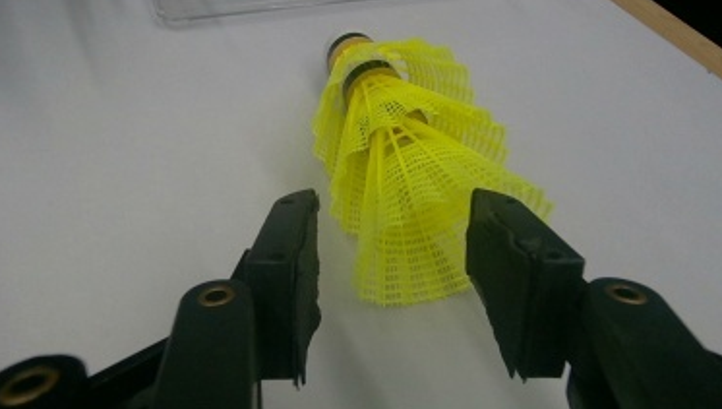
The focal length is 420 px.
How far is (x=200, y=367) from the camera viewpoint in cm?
5.4

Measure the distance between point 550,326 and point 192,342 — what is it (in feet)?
0.195

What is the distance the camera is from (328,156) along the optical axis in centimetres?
16.2

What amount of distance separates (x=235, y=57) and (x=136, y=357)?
0.591 ft

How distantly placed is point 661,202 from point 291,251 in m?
0.210

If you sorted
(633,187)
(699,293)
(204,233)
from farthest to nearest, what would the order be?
(633,187), (699,293), (204,233)

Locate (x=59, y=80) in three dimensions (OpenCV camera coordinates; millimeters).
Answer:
(-135, -55, 184)

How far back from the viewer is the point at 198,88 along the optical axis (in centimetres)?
19.6

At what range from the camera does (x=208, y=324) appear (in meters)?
0.062

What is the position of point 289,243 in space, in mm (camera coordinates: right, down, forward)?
(-13, 7, 79)

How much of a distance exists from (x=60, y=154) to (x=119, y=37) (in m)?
0.075

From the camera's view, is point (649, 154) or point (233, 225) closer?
point (233, 225)

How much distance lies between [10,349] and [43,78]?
12.1cm

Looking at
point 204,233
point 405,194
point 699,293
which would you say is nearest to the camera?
point 405,194

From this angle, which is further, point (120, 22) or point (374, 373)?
point (120, 22)

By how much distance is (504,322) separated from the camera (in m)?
0.084

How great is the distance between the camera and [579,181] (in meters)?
0.207

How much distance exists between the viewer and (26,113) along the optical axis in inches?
6.76

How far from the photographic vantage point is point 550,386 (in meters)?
0.148

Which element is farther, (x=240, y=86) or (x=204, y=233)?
(x=240, y=86)

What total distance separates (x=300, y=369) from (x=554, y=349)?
4.6 centimetres

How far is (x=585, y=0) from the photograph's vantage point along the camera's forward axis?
31.4 centimetres

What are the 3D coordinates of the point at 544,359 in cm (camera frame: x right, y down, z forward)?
(3.3, 2.8, 7.7)
